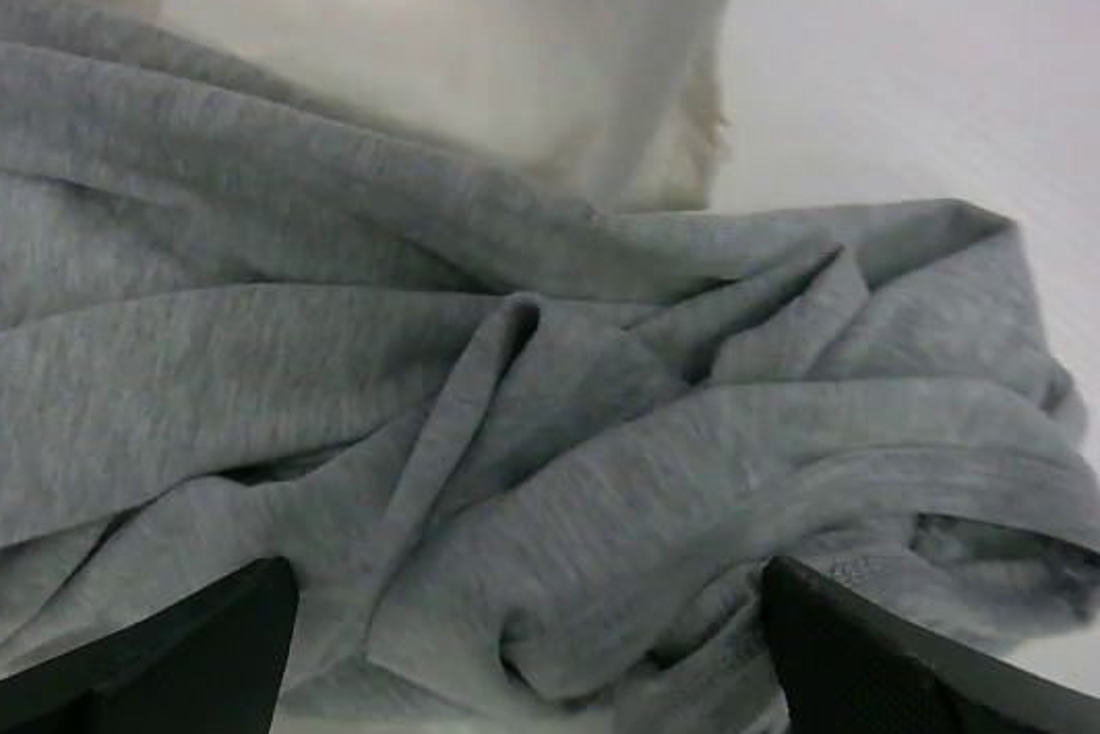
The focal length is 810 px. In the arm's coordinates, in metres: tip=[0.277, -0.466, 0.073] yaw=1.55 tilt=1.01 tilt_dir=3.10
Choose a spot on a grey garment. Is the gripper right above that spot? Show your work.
Grey garment: pixel (180, 327)
Spot straight below the gripper: (520, 578)
Offset right in the image ≈ -0.063 m
Offset up in the image ≈ 0.046 m
Image right, in the arm's axes = (cos(yaw), sin(yaw)) = (cos(1.55), sin(1.55)) = (0.021, 1.000)
Image up, in the arm's axes = (-sin(yaw), cos(yaw)) = (-1.000, 0.021)
Move = offset right * image right + offset up * image up = -0.063 * (0.021, 1.000) + 0.046 * (-1.000, 0.021) = (-0.047, -0.062) m
Goal = tip + move = (0.277, -0.466) + (-0.047, -0.062) = (0.230, -0.528) m
Length of the move = sqrt((-0.047)^2 + (-0.062)^2) = 0.078 m
Lined up (within 0.02 m)? 0.078 >= 0.02, so no
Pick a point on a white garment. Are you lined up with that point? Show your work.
White garment: pixel (497, 69)
Spot straight below the gripper: (520, 578)
Offset right in the image ≈ -0.004 m
Offset up in the image ≈ 0.104 m
Image right, in the arm's axes = (cos(yaw), sin(yaw)) = (cos(1.55), sin(1.55)) = (0.021, 1.000)
Image up, in the arm's axes = (-sin(yaw), cos(yaw)) = (-1.000, 0.021)
Move = offset right * image right + offset up * image up = -0.004 * (0.021, 1.000) + 0.104 * (-1.000, 0.021) = (-0.104, -0.002) m
Goal = tip + move = (0.277, -0.466) + (-0.104, -0.002) = (0.173, -0.468) m
Length of the move = sqrt((-0.104)^2 + (-0.002)^2) = 0.104 m
Lined up (within 0.02 m)? 0.104 >= 0.02, so no
